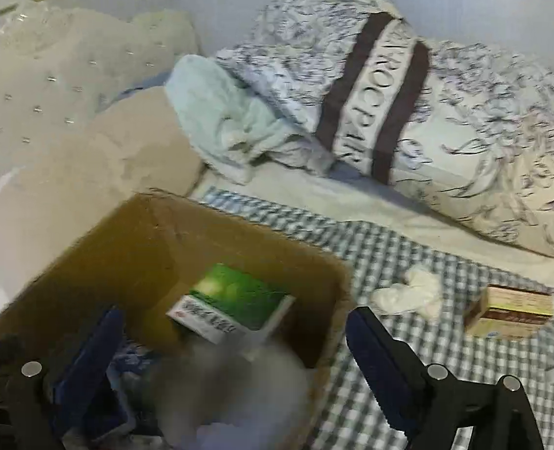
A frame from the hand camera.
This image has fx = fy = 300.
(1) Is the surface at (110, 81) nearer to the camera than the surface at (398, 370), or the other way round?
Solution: Should be the surface at (398, 370).
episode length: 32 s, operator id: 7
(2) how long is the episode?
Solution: the episode is 32 s long.
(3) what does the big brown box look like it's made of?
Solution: it looks like it's made of cardboard.
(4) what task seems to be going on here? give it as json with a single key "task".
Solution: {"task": "moving items into or out of an open box"}
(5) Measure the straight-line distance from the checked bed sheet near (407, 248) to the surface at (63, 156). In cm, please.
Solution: About 59.6 cm, straight-line.
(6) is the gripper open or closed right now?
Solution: it's open, with a wide gap between the two dark fingers.
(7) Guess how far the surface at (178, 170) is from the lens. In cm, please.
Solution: 51.0 cm from the camera.
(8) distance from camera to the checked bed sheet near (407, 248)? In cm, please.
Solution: I'd estimate 41.2 cm.
